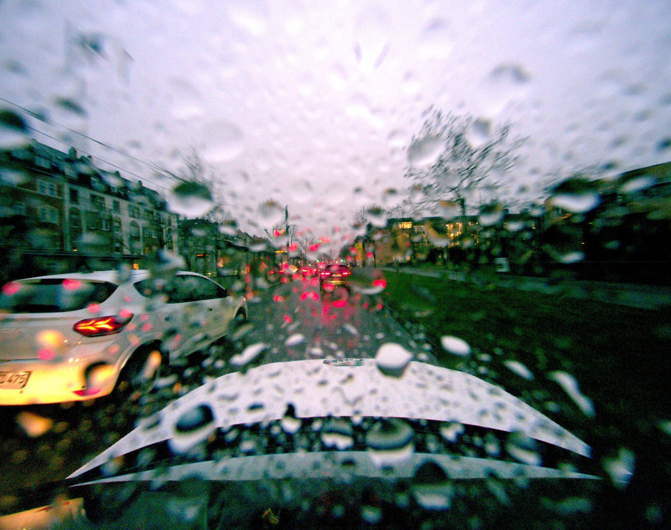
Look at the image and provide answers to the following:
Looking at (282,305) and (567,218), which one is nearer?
(282,305)

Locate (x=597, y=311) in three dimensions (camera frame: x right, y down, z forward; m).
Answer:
(5.91, 1.08, 5.77)

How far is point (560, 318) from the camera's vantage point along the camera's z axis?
17.3ft

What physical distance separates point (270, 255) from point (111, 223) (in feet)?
127

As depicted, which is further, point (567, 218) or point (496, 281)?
point (567, 218)

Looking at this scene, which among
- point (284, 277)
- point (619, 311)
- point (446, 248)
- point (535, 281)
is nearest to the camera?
point (619, 311)

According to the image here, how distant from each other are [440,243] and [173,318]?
42939 mm

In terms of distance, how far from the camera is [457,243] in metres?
42.8

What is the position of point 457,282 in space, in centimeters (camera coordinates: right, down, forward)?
(616, 99, 1322)

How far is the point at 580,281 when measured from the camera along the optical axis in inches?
443

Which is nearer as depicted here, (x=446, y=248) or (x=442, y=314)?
(x=442, y=314)

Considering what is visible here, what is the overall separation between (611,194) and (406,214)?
14165 mm

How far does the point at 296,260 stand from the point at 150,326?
117 ft

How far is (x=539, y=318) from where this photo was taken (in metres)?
5.53

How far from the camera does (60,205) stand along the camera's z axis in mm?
34559

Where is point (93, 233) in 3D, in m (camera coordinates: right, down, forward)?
(-37.96, -4.52, 38.55)

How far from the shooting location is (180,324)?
11.3 ft

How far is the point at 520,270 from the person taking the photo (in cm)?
1699

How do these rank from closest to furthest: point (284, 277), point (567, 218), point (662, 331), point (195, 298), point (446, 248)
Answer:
point (195, 298), point (662, 331), point (567, 218), point (284, 277), point (446, 248)

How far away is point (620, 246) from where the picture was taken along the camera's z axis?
1696cm

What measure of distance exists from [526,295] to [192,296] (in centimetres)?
943

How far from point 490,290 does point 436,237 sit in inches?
1348

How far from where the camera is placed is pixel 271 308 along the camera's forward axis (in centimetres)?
880
